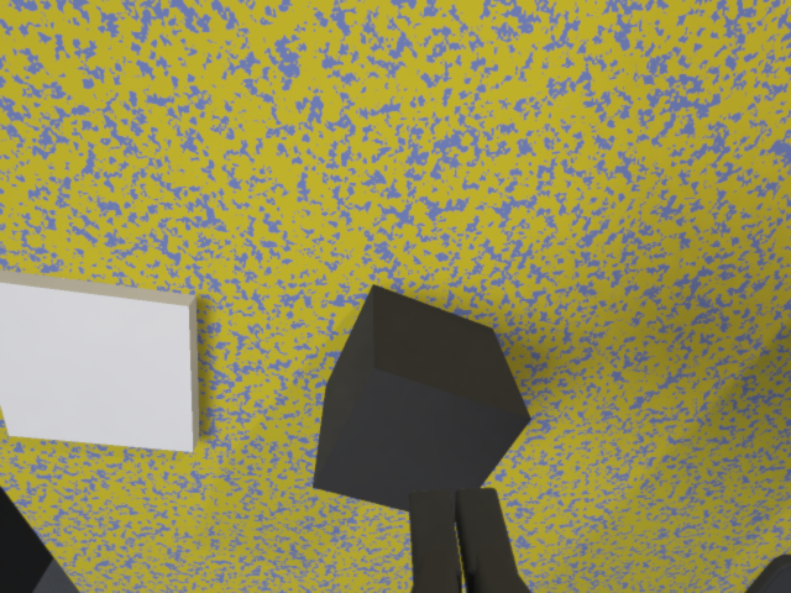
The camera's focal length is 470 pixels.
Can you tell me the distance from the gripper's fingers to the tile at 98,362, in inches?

Roughly 7.3 inches.

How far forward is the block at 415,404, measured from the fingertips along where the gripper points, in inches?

The block at 415,404: 2.4 inches.

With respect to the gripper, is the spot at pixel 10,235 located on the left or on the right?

Left, as far as I can tell.

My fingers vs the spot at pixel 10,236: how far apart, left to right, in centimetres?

I'd say 16.8 centimetres to the left.

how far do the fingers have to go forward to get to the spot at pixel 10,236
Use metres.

About 0.117 metres.

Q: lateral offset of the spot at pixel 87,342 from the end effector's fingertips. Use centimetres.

That's 14.6 centimetres to the left.

